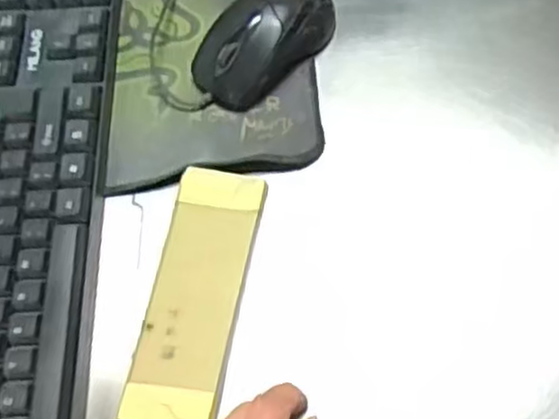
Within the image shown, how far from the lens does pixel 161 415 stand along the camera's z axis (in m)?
0.393

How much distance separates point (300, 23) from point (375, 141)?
0.092 m

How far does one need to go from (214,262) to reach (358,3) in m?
0.218

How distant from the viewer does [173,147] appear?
468 mm

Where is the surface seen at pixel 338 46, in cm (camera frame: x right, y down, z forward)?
(4.1, -11.3, 49.0)

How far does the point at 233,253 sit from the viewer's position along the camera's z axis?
1.395ft

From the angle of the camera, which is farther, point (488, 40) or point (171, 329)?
point (488, 40)

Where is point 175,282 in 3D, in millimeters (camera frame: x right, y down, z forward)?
(-60, 43, 427)

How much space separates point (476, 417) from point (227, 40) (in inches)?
10.89

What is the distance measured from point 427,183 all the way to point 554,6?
0.165 m

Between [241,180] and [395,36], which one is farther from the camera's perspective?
[395,36]

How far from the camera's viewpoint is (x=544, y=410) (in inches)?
15.50

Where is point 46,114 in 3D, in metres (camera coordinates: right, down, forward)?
(-0.147, -0.060, 0.464)

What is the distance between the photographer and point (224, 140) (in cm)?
46.7

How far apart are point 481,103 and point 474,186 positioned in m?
0.062

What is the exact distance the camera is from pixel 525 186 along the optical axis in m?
0.445

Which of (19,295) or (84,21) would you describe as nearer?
(19,295)

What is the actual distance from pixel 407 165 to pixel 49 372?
24.5 centimetres

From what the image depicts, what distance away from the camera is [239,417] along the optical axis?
36.5cm

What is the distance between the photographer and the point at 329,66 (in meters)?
0.483

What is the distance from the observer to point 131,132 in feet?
1.566
